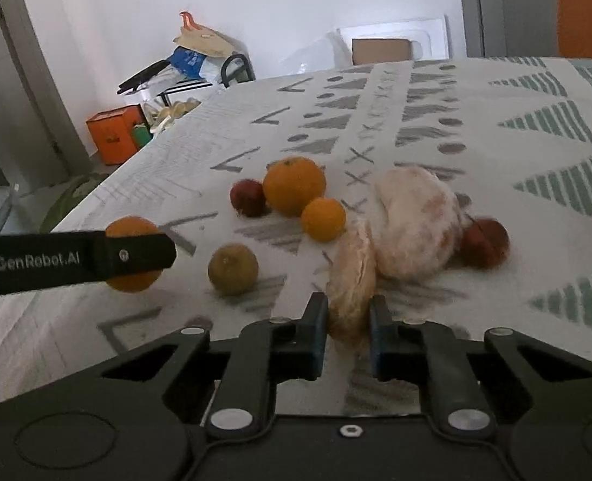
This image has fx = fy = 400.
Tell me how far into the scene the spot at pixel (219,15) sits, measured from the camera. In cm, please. 171.8 cm.
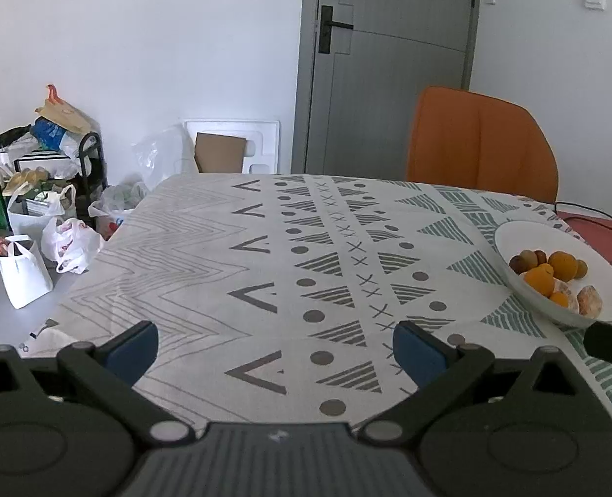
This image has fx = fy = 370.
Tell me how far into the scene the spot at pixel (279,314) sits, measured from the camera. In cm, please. 31.8 cm.
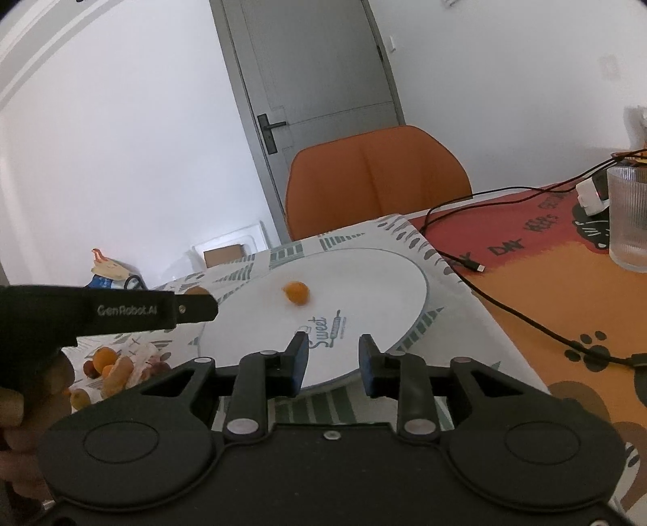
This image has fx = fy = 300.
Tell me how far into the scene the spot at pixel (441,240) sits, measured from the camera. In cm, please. 41.0 cm.
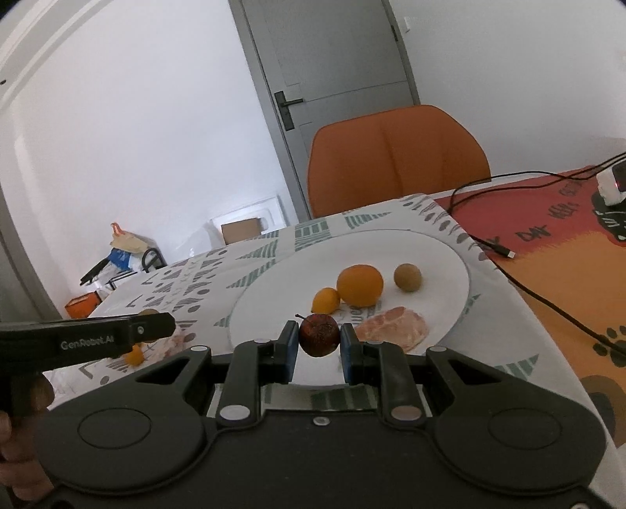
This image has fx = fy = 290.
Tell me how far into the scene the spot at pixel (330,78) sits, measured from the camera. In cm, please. 143.0 cm.
